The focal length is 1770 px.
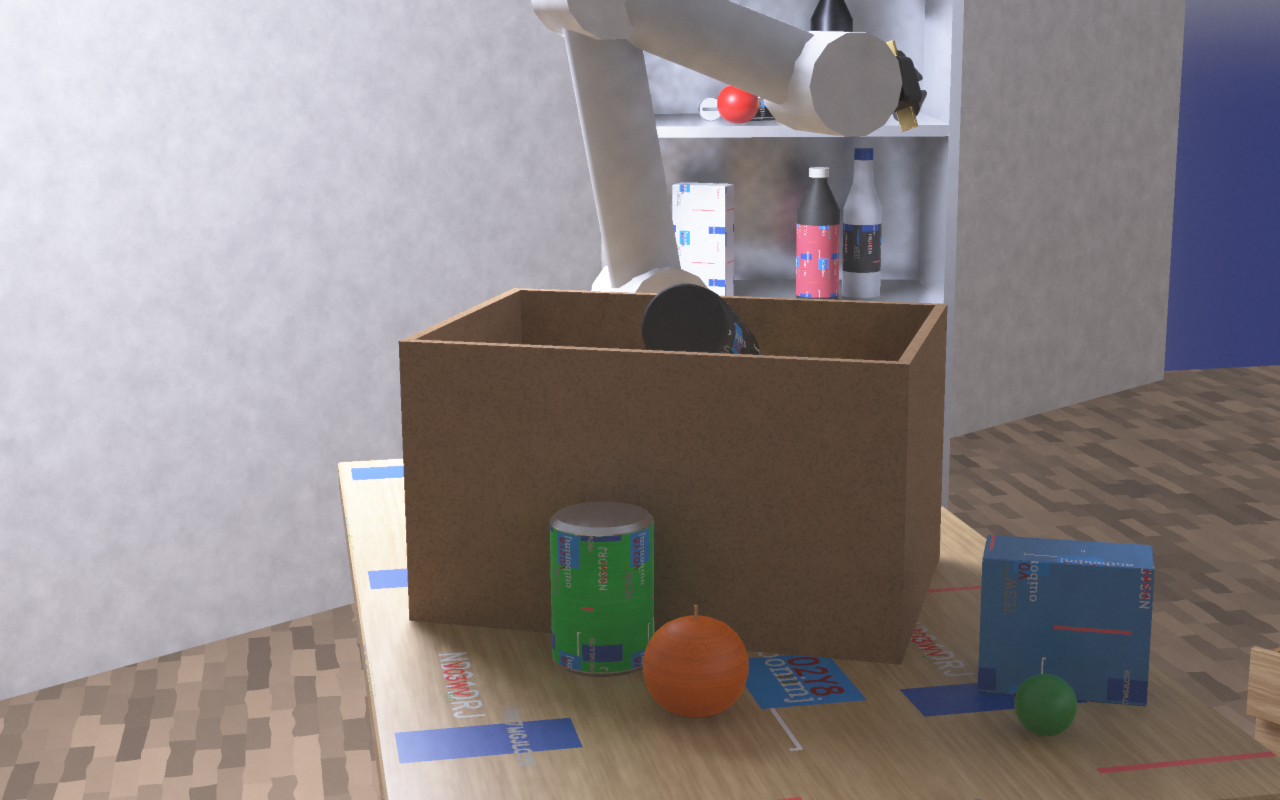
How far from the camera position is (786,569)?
1.28 meters

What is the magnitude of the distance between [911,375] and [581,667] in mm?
310

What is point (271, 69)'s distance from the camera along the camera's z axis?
11.790ft

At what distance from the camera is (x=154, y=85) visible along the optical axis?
3.42m

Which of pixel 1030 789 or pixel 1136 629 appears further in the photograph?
pixel 1136 629

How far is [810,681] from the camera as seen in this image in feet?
4.06

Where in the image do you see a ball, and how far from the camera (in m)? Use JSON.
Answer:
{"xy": [1045, 704], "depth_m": 1.123}

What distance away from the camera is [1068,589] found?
1184mm

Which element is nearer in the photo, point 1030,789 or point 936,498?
point 1030,789

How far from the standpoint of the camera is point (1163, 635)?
370.3 cm

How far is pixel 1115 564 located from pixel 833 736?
223mm

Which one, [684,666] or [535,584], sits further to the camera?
[535,584]

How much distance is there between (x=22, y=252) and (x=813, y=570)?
7.957ft

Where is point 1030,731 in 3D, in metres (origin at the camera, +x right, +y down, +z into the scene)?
(0.252, 0.214, 1.140)

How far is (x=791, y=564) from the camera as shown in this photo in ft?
4.18

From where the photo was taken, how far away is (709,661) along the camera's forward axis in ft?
3.76

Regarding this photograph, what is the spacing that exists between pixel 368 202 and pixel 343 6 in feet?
1.36

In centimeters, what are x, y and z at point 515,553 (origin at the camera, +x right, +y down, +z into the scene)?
(-9.4, 11.6, 133.0)
